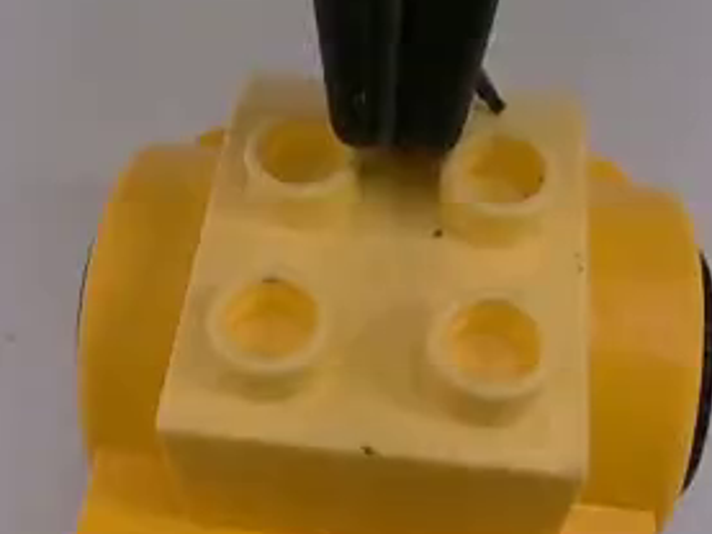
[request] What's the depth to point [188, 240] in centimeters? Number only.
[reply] 9.3
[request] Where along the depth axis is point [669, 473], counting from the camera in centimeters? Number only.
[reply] 9.1
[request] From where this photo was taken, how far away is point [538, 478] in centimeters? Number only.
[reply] 7.6
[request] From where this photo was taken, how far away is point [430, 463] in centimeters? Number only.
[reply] 7.5
